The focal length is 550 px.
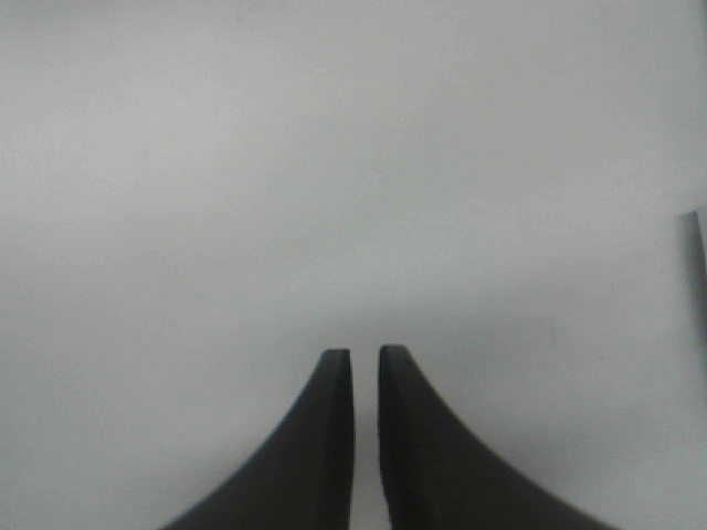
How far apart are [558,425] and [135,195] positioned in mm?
211

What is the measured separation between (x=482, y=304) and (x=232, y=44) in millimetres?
154

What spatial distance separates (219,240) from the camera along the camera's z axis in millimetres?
231

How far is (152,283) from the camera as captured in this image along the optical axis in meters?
0.23

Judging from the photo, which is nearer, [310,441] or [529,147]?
[310,441]

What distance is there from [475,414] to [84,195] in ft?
0.63

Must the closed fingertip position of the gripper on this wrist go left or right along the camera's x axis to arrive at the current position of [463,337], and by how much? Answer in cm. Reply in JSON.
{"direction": "right", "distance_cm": 4.8}

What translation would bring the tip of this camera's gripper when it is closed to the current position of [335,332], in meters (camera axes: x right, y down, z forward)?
(-0.008, 0.007, 0.118)

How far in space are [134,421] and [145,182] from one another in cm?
9.9

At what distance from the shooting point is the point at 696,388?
26.1 centimetres

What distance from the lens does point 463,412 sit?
0.25 m

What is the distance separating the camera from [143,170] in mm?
229

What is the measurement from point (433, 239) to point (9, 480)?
200mm

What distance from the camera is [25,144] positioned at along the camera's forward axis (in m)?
0.22

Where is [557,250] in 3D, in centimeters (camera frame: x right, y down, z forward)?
(9.1, 0.2, 24.9)

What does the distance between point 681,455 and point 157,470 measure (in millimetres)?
237

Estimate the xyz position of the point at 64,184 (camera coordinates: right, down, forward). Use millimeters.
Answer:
(-117, -24, 225)

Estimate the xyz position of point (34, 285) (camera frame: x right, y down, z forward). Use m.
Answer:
(-0.128, 0.016, 0.224)

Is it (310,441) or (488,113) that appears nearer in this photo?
(310,441)

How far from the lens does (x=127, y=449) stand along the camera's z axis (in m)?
0.23

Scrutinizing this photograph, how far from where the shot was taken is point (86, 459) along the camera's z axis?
0.747 ft

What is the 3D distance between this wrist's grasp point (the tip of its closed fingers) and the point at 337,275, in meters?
0.12

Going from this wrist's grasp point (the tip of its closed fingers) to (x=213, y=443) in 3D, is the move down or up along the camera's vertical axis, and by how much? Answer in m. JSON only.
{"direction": "down", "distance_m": 0.052}

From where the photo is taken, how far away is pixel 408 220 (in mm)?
240
